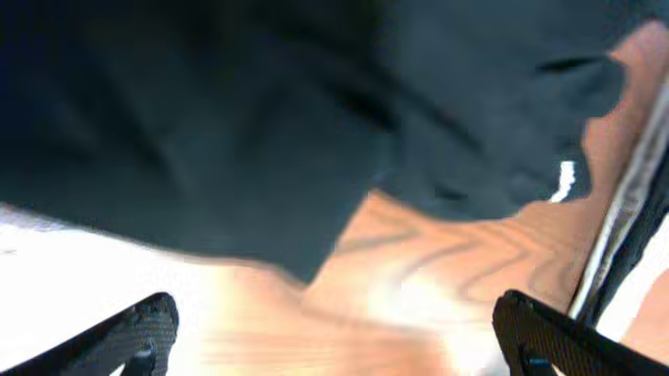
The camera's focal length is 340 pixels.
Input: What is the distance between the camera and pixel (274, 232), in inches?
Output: about 6.5 inches
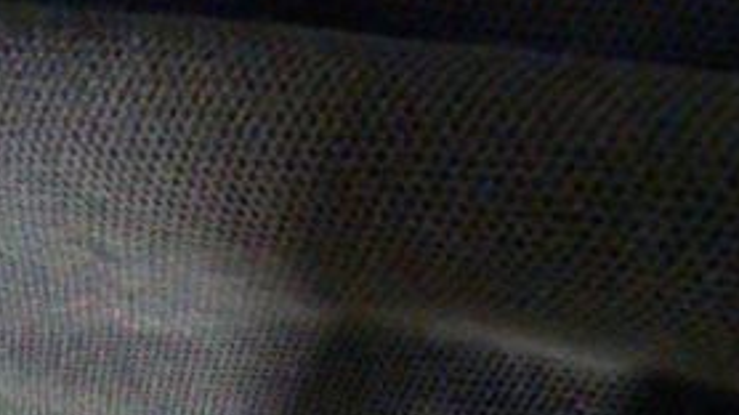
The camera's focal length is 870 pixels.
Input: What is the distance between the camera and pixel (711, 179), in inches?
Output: about 2.4 inches
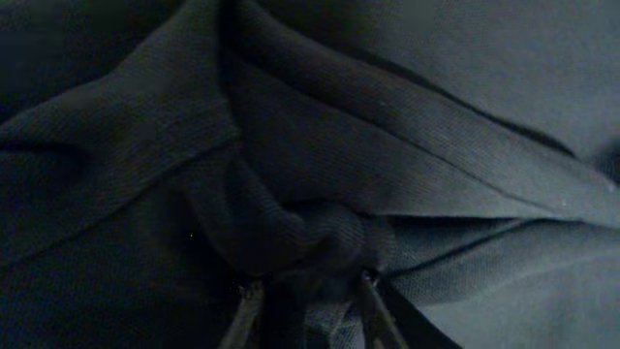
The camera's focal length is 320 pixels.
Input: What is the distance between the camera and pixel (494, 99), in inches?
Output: about 4.2 inches
